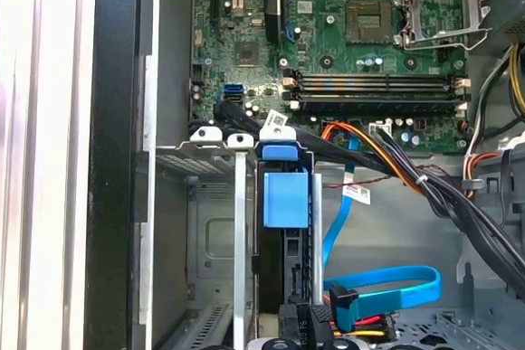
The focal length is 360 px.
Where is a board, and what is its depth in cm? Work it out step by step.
Pixel: (232, 48)
Edge pixels: (193, 57), (463, 57)
Size in pixels = 463 − 193 = 270 px
Actual size ≈ 24.3 cm
Distance = focal length × actual size / size in pixels = 360 × 24.3 / 270 = 32.4 cm
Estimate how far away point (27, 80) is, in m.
0.337
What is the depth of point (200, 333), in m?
0.237
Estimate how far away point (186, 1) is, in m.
0.299
